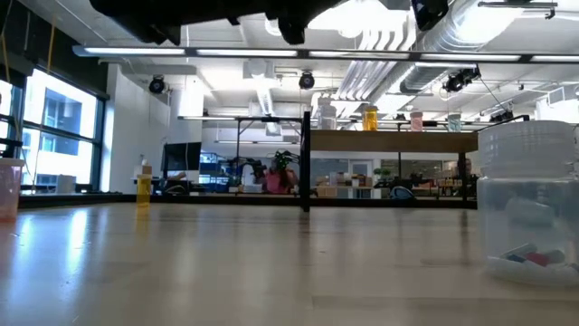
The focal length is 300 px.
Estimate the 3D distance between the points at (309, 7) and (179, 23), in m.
0.141
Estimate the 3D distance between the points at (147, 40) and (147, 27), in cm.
2.5
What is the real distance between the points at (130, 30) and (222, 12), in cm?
11.1
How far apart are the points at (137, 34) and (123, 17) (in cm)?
3.5
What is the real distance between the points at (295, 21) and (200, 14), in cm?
10.6
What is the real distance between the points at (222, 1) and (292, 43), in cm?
12.0
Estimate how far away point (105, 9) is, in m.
0.297
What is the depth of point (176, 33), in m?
0.318
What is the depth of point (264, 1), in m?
0.281
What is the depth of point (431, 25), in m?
0.362
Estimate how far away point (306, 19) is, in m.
0.323
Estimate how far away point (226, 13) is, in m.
0.299
